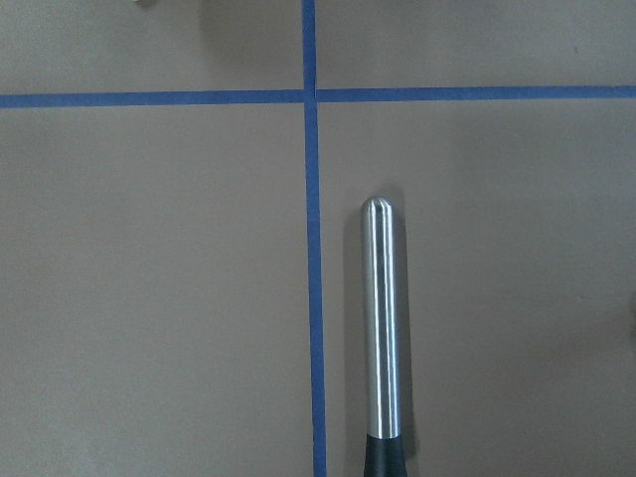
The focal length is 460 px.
Prompt: The point at (354,239) is less than 20 centimetres from camera, true?
(a) No
(b) Yes
Response: a

Prompt: Tell me the distance from the viewpoint to the point at (394,158).
(a) 34.9 centimetres
(b) 51.9 centimetres
Response: a

Prompt: Does the point at (12,288) sit beyond the 60 centimetres mark from the camera?
(a) Yes
(b) No
Response: b

Prompt: Can you tell how far the point at (231,271) is from the camera?
(a) 34.6 centimetres
(b) 52.0 centimetres
(c) 78.1 centimetres
(d) 23.1 centimetres
Response: a

Prompt: How far off is the point at (314,392) from whoever took this picture?
(a) 18.5 centimetres
(b) 35.0 centimetres
Response: b

